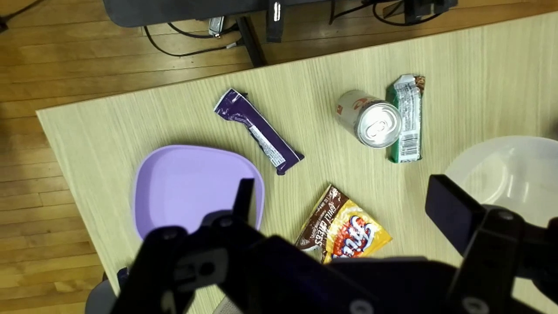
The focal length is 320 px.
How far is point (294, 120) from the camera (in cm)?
46.5
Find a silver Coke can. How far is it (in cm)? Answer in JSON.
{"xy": [378, 124], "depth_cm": 36.7}
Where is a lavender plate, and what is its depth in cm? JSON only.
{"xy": [188, 187], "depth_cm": 48.3}
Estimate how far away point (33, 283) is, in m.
1.367
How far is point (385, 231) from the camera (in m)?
0.501
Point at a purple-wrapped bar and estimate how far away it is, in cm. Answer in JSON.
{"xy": [261, 131], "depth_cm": 43.9}
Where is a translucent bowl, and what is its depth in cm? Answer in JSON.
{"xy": [501, 170], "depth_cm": 51.4}
